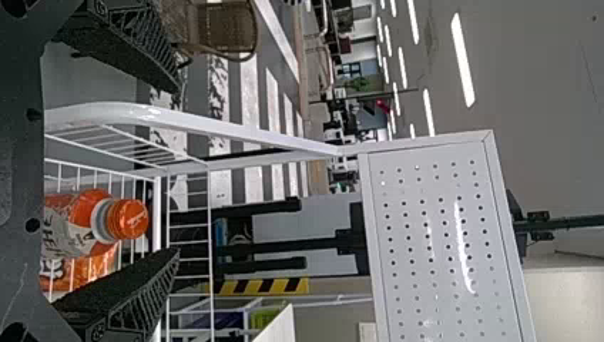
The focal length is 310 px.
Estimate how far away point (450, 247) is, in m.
0.41
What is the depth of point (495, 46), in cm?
319.6
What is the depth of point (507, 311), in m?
0.39
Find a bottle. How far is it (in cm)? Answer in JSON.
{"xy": [91, 220], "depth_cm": 27.2}
